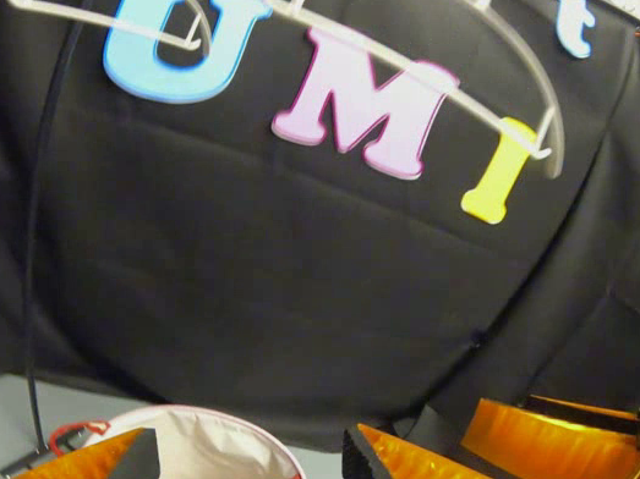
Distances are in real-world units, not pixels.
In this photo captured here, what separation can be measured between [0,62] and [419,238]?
3.577ft

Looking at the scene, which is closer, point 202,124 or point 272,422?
point 202,124

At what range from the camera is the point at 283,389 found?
1.095 meters

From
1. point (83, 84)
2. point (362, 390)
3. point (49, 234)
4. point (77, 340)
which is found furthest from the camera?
point (362, 390)

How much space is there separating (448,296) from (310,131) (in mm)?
610

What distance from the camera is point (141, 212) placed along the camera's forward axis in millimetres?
790

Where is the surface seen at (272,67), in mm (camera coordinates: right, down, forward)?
(-83, -397, 722)

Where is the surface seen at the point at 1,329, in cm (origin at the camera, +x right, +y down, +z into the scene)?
(-92.0, 29.6, 83.8)

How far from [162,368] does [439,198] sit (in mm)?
907

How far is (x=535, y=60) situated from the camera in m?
0.782

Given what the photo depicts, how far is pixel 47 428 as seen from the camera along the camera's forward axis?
86.6cm

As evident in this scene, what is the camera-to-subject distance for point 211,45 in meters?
0.678

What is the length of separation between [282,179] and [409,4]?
0.546 meters

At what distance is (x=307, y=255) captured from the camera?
902mm

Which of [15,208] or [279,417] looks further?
[279,417]

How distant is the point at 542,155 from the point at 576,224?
0.861 ft

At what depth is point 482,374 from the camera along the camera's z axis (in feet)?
3.591

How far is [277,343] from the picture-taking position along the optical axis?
1.006m

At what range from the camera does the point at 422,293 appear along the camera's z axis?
100.2 cm

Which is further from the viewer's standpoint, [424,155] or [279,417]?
[279,417]

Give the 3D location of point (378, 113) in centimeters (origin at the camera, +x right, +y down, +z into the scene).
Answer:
(13.3, -30.4, 79.1)

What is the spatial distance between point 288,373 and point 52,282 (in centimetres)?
71.4

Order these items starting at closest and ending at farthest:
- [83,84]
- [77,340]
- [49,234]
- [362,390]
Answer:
[83,84]
[49,234]
[77,340]
[362,390]
